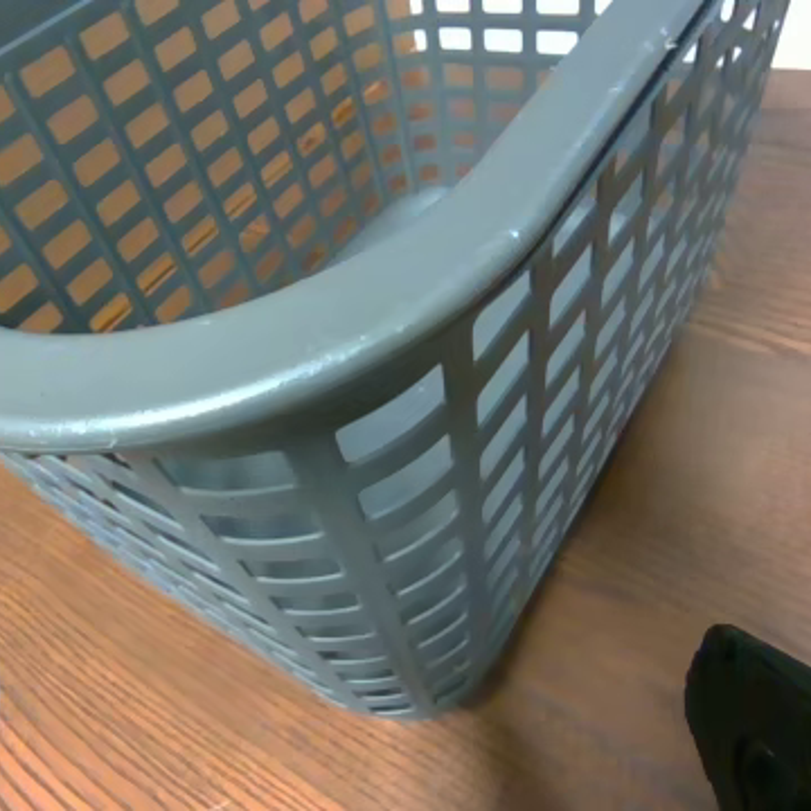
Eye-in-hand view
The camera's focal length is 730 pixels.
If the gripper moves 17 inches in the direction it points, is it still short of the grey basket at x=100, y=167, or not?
No
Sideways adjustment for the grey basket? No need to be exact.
5 inches left
